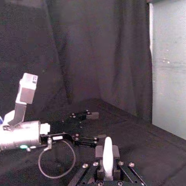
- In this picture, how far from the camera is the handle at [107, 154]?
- The handle at [107, 154] sits about 13.5 cm away.
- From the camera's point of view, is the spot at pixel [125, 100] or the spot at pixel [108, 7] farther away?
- My answer is the spot at pixel [125, 100].
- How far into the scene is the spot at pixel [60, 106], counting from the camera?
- 83.3 cm, roughly.
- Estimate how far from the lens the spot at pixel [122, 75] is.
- Depth: 87.1 cm.
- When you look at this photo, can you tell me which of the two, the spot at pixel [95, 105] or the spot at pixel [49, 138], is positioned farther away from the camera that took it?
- The spot at pixel [95, 105] is further.
